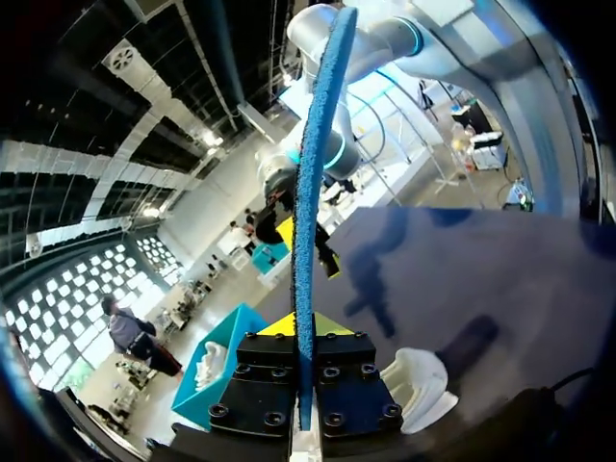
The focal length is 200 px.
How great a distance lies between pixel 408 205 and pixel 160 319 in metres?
8.454

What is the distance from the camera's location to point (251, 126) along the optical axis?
6.866 m

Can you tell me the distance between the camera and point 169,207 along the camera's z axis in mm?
6660

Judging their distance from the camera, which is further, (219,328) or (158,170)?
(158,170)

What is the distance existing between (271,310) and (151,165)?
22.004ft

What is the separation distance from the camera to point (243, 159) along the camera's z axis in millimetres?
6853

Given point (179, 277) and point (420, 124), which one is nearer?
point (420, 124)

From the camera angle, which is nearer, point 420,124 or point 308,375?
point 308,375

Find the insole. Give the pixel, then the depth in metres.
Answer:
(317,173), 0.063 metres

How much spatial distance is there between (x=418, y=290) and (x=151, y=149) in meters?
7.202

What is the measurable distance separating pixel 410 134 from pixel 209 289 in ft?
25.652

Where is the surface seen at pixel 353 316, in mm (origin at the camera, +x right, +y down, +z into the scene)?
(108, 185, 435)

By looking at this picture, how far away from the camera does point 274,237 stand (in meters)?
0.354

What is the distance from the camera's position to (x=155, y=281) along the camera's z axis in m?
6.371

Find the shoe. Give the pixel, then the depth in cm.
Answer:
(419, 380), 13.3 cm

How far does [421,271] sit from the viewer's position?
379 mm

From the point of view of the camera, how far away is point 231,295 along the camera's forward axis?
522.0 centimetres

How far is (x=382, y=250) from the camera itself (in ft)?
1.820

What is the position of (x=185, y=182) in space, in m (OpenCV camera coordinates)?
(-4.642, -2.037, 6.615)
